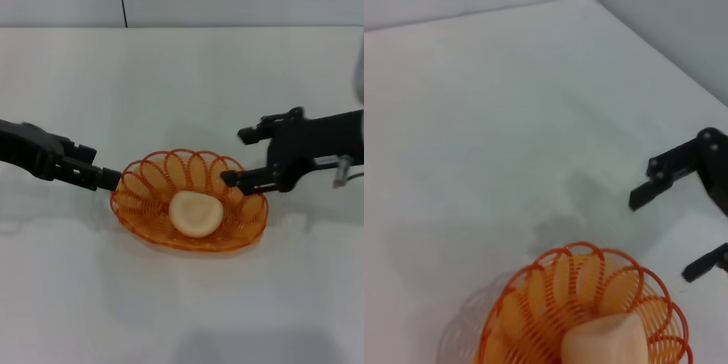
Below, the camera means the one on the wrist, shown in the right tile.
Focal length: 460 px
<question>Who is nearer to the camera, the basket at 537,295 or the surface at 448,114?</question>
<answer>The basket at 537,295 is nearer the lens.</answer>
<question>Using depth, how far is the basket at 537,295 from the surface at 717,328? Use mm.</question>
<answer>They're about 221 mm apart.</answer>
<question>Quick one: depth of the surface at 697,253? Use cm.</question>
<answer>51.2 cm, roughly.</answer>
